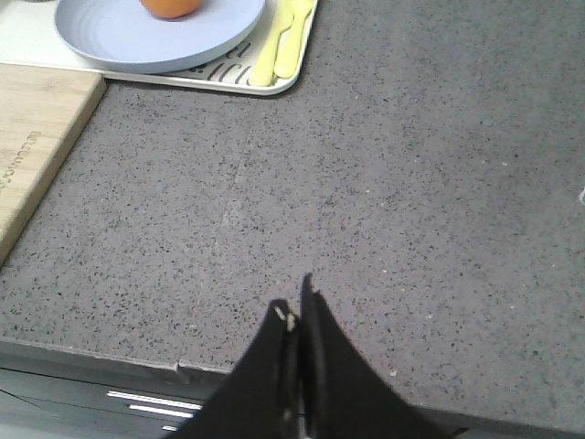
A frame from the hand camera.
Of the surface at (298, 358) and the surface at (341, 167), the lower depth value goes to the surface at (298, 358).
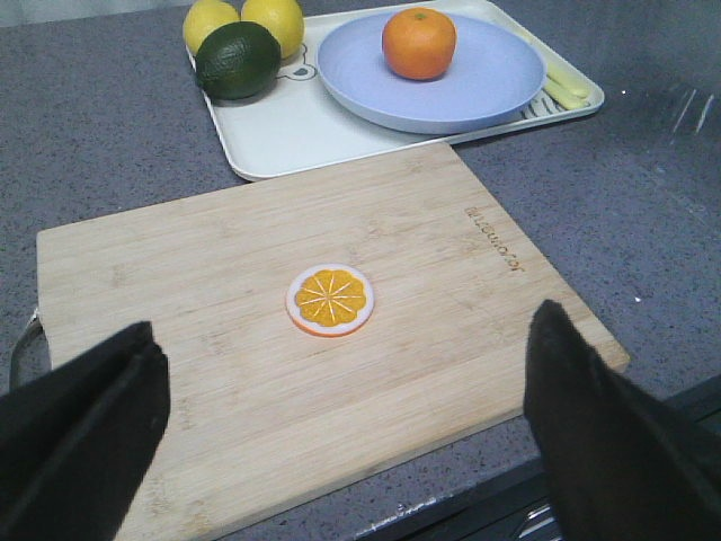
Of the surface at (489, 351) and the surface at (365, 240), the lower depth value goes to the surface at (489, 351).
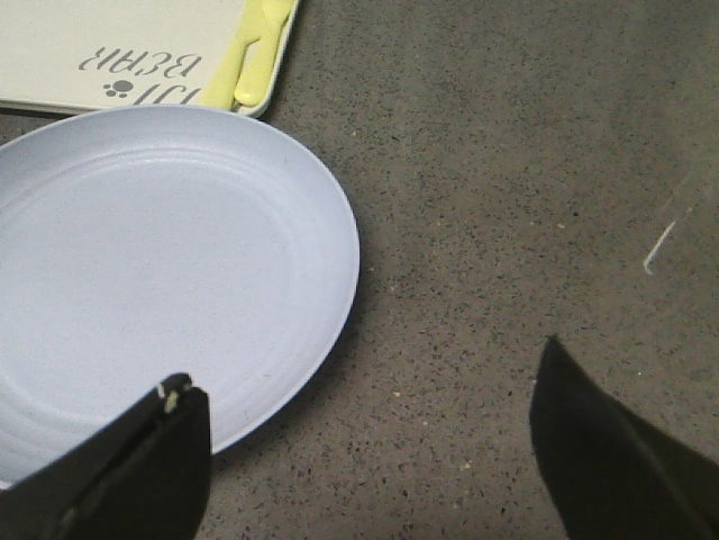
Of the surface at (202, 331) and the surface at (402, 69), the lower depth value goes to the surface at (202, 331).
